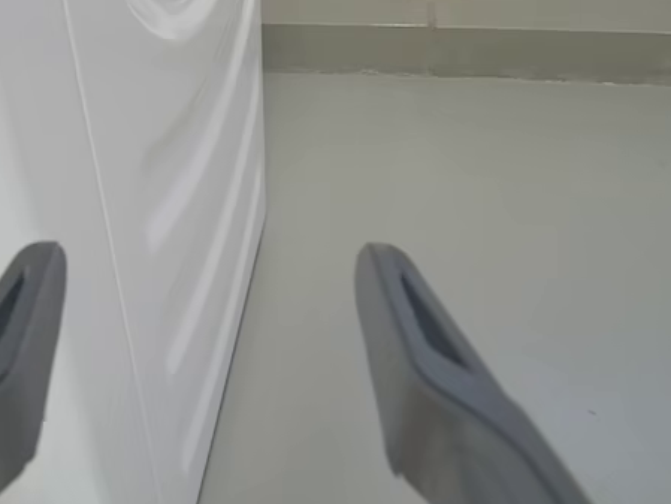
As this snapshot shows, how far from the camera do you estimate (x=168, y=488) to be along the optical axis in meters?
0.42

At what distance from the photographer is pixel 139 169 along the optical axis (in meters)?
0.31

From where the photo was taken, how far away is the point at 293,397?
0.59 meters

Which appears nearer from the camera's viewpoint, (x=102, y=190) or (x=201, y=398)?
(x=102, y=190)

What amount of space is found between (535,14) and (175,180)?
0.72 m

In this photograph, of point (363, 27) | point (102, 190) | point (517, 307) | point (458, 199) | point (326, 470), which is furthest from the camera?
point (363, 27)

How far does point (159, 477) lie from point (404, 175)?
48.5 cm

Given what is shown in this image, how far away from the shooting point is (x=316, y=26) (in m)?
0.93

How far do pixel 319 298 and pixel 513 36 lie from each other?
1.531 ft

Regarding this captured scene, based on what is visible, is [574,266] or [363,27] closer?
[574,266]

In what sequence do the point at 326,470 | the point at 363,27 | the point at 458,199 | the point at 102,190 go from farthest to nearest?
the point at 363,27
the point at 458,199
the point at 326,470
the point at 102,190

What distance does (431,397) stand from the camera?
0.276 feet

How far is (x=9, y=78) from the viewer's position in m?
0.18

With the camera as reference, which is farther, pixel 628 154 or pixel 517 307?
pixel 628 154

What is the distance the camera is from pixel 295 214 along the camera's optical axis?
0.75 metres

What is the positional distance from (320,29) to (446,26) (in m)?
0.15

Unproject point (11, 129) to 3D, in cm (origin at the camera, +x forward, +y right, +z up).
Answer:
(19.0, -9.0, 3.3)

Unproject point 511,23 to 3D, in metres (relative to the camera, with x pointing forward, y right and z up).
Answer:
(0.937, 0.220, 0.286)

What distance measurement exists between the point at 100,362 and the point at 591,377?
0.45 m

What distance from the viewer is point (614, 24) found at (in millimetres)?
939

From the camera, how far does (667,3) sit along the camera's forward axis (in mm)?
983

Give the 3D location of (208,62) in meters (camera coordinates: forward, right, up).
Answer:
(0.417, -0.073, 0.111)

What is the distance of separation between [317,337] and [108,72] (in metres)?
0.41
